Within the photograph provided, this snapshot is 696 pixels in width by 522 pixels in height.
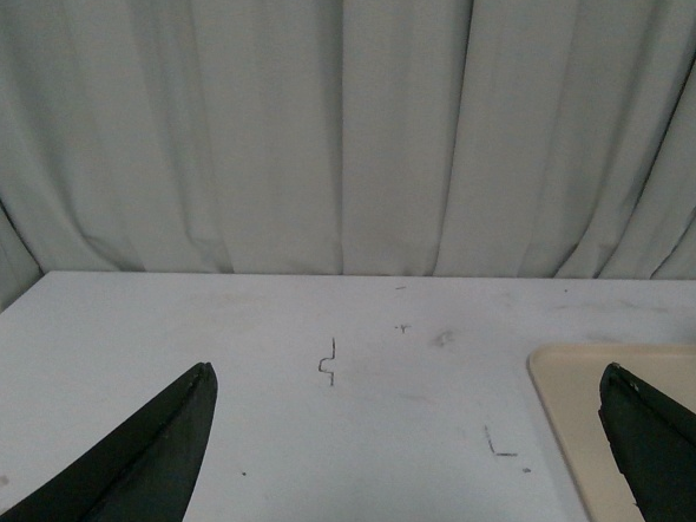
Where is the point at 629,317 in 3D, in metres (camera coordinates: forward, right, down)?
(0.542, 0.330, 0.066)

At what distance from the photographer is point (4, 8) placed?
44.2 centimetres

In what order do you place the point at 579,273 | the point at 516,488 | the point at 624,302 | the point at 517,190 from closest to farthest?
the point at 516,488 → the point at 517,190 → the point at 624,302 → the point at 579,273

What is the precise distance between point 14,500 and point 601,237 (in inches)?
24.91

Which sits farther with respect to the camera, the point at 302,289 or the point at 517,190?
the point at 302,289

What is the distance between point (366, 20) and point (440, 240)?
25.8 cm

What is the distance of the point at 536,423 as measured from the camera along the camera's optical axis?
409mm

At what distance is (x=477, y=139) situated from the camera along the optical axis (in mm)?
488

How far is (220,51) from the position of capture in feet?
1.466

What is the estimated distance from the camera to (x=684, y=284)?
604 mm

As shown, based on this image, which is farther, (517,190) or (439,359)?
(517,190)

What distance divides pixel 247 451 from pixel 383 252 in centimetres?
29.0

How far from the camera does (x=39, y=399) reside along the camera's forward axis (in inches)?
17.26

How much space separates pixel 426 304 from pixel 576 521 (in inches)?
10.92

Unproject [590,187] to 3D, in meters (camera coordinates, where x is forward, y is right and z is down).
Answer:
(0.533, 0.278, -0.084)

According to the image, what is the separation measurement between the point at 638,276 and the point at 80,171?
69.6 cm

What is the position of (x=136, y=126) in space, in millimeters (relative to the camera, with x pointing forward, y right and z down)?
(489, -219, -138)

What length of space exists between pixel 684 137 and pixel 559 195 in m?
0.132

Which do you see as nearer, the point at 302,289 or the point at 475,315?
the point at 475,315

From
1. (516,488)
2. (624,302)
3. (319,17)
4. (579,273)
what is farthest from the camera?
(579,273)

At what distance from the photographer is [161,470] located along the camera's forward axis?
0.078m

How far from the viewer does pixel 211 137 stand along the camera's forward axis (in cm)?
49.5

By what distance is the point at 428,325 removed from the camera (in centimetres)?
52.8
